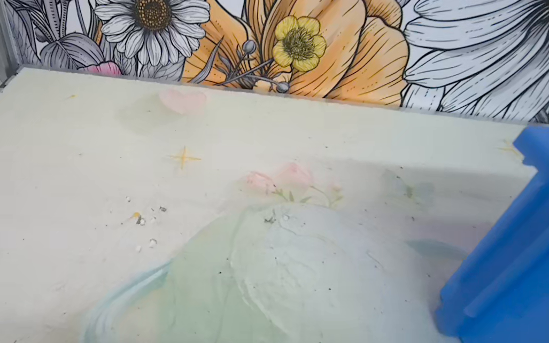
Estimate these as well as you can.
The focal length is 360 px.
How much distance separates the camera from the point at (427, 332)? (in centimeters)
23.9cm

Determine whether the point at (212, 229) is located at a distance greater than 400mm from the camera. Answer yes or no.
no

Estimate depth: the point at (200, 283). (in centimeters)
22.4cm

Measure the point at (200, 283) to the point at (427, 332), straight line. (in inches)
5.5in

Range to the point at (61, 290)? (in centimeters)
19.5cm

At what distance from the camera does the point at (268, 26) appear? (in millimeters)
419mm

